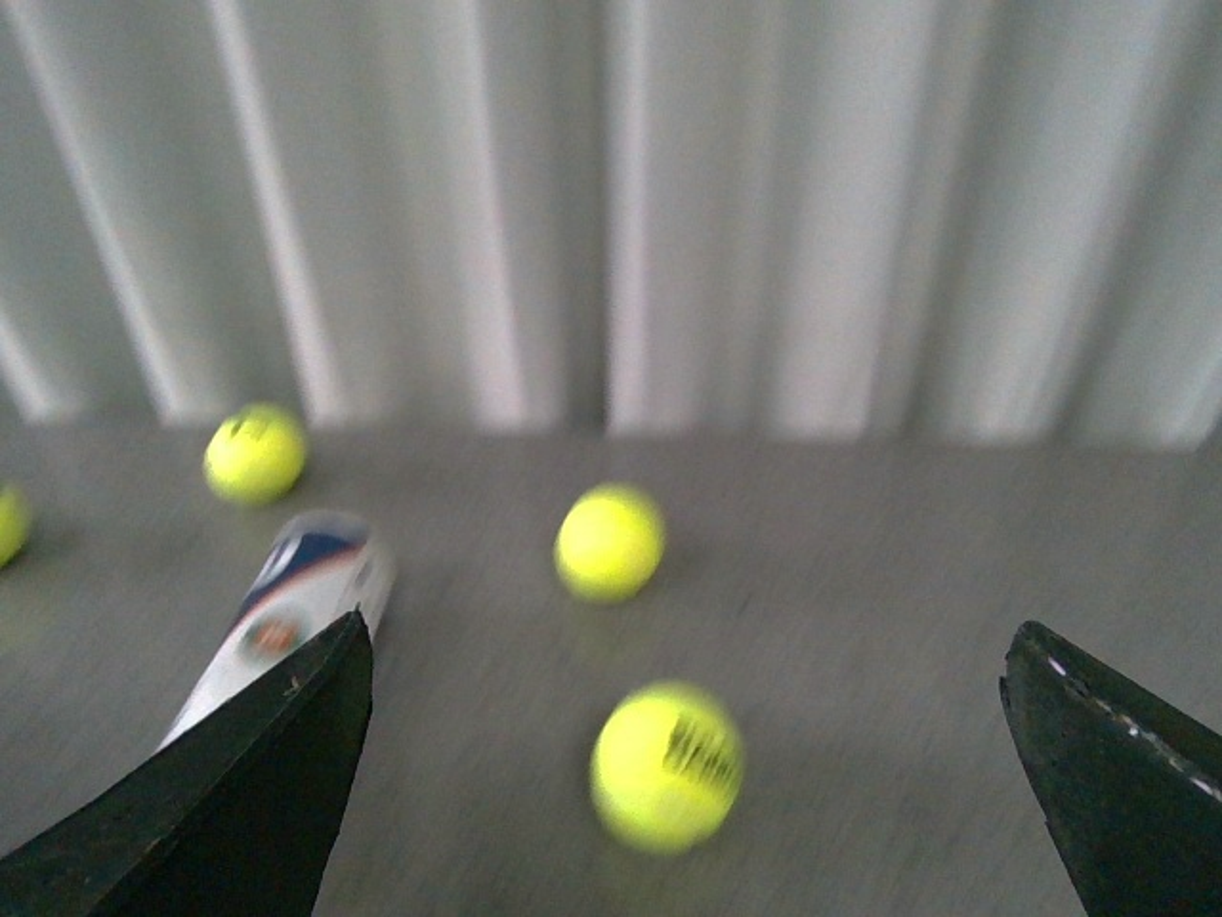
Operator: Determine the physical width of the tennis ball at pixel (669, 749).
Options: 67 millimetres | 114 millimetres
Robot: 67 millimetres
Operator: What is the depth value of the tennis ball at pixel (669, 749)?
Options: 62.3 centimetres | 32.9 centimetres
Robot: 32.9 centimetres
